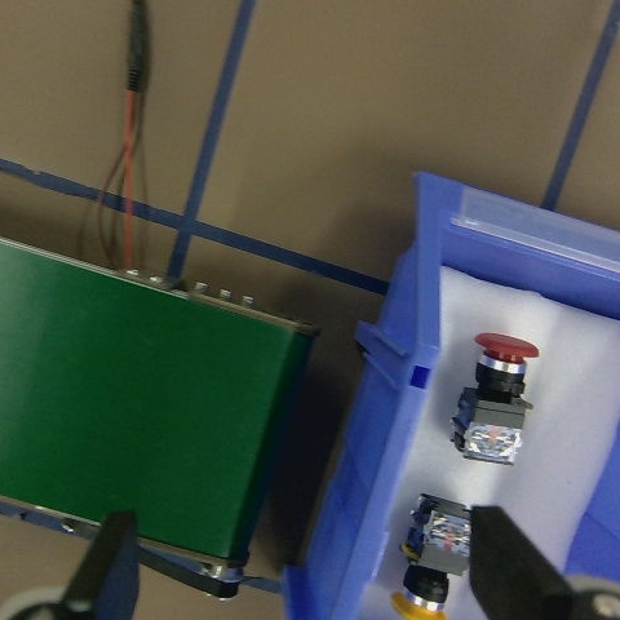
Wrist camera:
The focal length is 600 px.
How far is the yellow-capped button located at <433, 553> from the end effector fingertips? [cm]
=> Approximately 27.0 centimetres.
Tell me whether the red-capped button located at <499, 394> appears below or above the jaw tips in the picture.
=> Above.
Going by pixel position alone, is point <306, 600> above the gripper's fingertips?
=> No.
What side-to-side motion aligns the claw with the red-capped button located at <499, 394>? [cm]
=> Right by 14.1 centimetres.
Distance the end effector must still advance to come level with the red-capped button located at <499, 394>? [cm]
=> Approximately 21.9 centimetres.
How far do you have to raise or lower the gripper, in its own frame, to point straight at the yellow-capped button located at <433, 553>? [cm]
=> Down by 12.4 centimetres.
